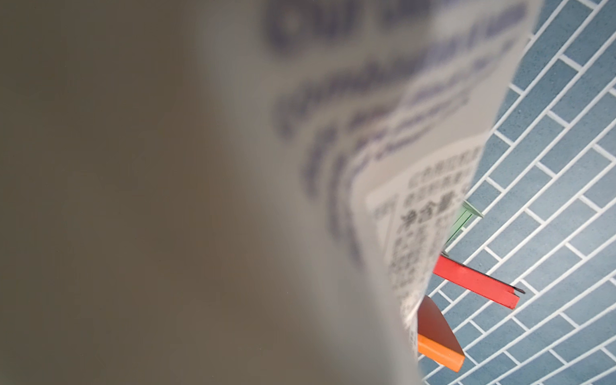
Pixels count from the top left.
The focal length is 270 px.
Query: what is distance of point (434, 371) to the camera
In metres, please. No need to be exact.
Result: ~0.60 m
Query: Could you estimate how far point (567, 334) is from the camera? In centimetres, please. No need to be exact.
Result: ~48 cm
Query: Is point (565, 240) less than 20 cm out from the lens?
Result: No
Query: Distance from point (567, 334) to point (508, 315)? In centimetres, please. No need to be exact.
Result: ~10 cm
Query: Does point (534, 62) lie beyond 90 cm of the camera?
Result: No
